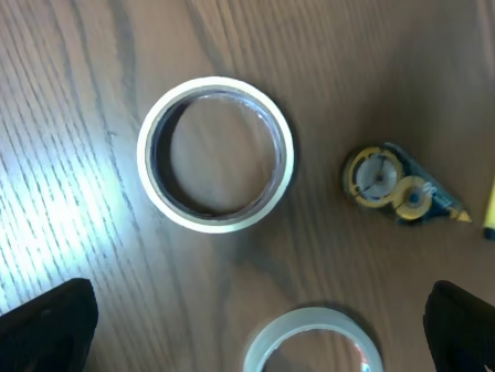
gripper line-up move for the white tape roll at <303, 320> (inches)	1.2 right / 4.7 down
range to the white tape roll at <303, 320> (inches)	9.3
